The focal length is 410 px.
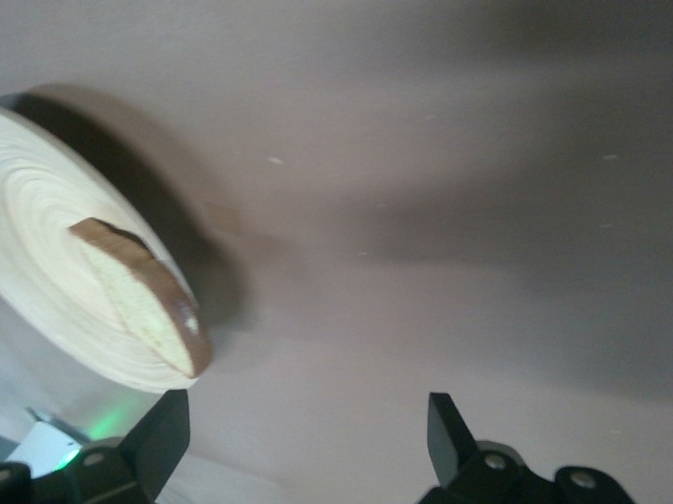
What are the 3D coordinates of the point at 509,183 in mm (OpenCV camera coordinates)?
(84, -35, 201)

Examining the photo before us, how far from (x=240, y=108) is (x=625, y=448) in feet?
1.07

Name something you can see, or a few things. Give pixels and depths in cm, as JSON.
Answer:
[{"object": "plate", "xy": [42, 243], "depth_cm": 38.7}, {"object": "bread", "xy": [143, 298], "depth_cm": 28.7}]

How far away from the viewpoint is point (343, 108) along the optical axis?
0.701ft

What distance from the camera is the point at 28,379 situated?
28.79 inches

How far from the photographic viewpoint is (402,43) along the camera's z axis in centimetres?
18.6

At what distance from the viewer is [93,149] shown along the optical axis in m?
0.31

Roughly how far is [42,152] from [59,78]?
5.4cm

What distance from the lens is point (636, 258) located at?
0.645ft

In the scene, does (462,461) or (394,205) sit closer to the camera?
(462,461)

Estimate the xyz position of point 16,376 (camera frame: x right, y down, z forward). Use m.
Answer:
(-0.600, 0.229, 0.750)

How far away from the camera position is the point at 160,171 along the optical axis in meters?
0.29

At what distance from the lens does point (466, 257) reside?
0.766 feet

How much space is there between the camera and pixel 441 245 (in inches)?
9.28

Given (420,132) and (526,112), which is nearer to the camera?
(526,112)

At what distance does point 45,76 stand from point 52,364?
0.52m

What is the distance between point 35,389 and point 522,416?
0.85 m

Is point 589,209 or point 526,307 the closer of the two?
point 589,209
